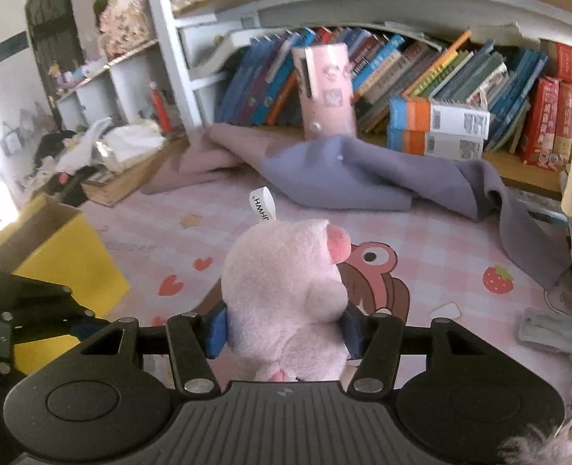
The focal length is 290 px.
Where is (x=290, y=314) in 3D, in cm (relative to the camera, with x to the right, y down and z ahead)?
(0.2, 3.3, 11.3)

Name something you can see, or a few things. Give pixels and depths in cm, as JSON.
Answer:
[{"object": "yellow box", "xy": [62, 255], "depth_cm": 22.7}]

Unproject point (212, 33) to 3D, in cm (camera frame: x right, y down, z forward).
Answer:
(-17.3, -47.4, 54.8)

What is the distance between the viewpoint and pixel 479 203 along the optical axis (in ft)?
0.96

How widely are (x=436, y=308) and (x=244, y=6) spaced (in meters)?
0.61

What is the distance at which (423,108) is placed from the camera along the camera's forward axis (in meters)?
0.33

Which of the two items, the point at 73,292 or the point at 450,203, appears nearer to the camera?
the point at 73,292

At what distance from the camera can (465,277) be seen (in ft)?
0.82

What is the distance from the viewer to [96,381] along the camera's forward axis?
0.159 ft

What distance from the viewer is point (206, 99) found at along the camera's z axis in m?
0.57

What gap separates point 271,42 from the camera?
448 mm

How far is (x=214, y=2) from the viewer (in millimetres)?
372

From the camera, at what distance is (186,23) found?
44.2 cm

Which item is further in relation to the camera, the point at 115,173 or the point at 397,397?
the point at 115,173

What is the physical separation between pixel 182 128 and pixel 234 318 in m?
0.65

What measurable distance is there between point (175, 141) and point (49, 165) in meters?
0.58

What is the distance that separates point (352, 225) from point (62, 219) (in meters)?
0.41

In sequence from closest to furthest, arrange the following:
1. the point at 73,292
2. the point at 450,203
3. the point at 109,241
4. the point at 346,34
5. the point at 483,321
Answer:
the point at 483,321, the point at 73,292, the point at 450,203, the point at 346,34, the point at 109,241
